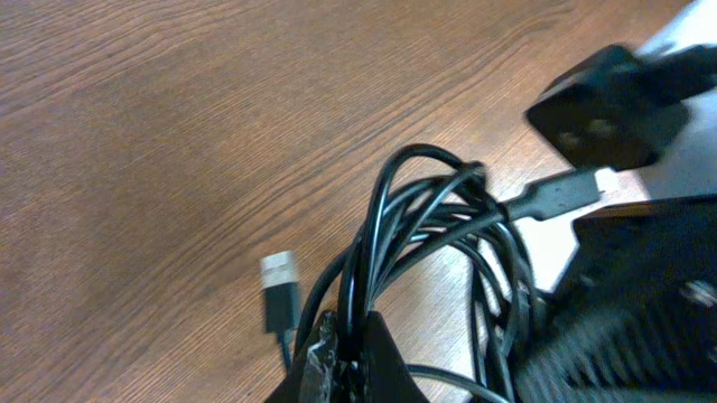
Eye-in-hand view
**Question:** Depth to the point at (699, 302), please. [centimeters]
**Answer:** 11.1 centimeters

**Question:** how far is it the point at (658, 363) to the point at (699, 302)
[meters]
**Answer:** 0.023 meters

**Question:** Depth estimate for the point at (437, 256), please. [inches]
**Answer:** 12.2 inches

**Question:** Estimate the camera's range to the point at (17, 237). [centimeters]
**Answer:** 22.0 centimeters

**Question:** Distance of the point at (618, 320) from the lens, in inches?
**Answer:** 4.6 inches

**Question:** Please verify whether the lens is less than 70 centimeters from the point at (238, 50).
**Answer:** Yes

